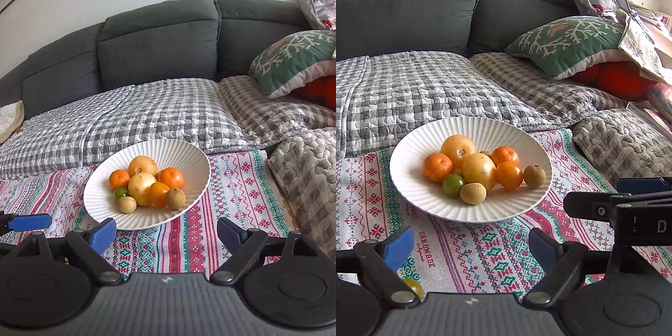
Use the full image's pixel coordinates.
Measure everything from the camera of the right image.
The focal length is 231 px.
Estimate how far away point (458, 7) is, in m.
0.649
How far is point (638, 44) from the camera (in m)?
0.405
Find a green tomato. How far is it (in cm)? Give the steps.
Location: (453, 184)
Endpoints: (447, 196), (457, 174)
Size in pixels = √((457 − 447)² + (196 − 174)²) = 24 px
Physical size ≈ 2.8 cm
Distance from the camera = focal length × physical size ÷ size in pixels = 231 × 2.8 ÷ 24 = 26.9 cm
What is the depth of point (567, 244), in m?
0.098
